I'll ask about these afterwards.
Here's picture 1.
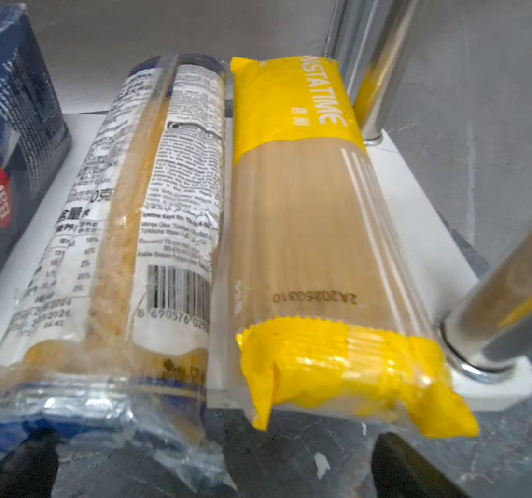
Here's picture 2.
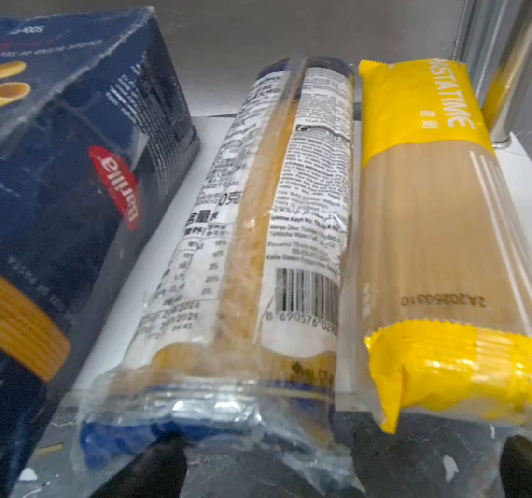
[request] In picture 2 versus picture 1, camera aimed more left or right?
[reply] Left
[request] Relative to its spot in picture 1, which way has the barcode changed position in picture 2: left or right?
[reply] Right
